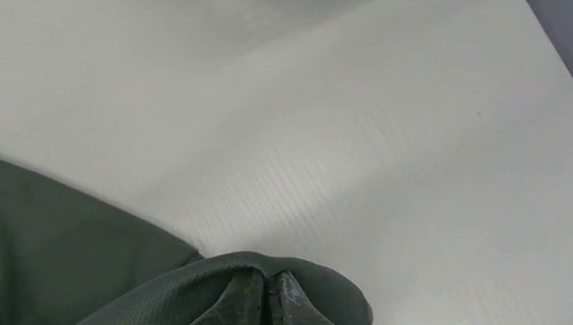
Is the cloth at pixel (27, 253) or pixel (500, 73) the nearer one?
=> the cloth at pixel (27, 253)
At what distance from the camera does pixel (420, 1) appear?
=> 36.5 cm
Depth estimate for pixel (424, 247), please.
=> 33.7 cm
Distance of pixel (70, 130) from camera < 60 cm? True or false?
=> true
